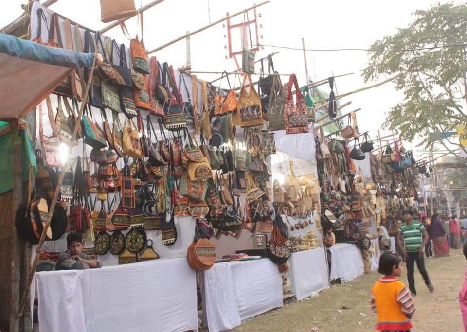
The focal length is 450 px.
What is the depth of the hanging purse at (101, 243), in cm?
614.8
